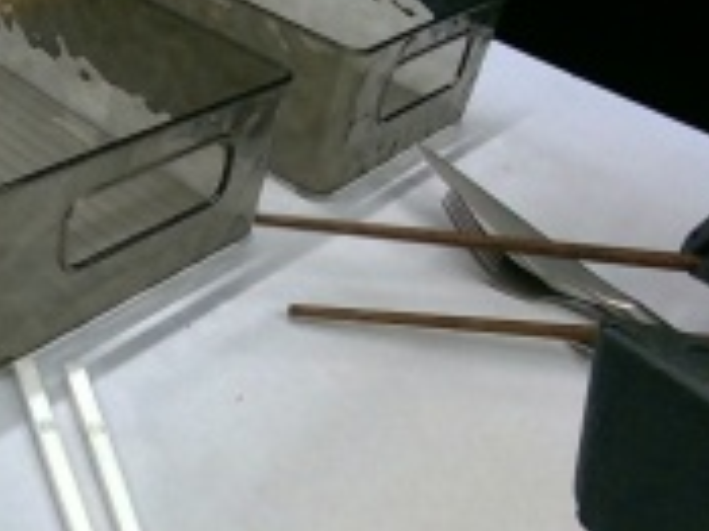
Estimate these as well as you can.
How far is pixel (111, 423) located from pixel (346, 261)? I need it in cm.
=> 14 cm
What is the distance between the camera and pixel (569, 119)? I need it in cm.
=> 56 cm
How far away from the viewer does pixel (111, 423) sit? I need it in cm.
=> 28 cm
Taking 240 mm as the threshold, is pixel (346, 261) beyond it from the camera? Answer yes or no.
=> Yes
